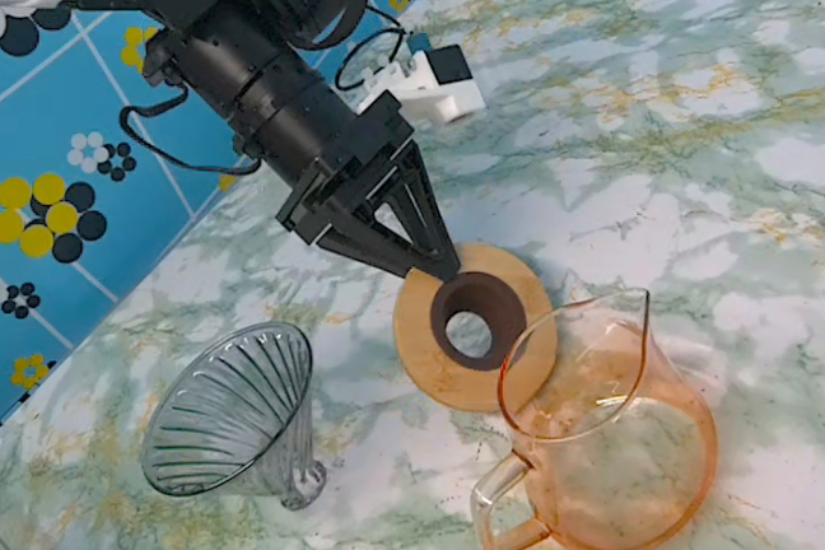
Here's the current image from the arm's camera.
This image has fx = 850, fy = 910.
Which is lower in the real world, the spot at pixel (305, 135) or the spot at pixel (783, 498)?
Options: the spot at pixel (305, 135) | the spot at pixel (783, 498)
the spot at pixel (783, 498)

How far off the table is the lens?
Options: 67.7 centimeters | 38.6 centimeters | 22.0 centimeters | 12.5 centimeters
38.6 centimeters

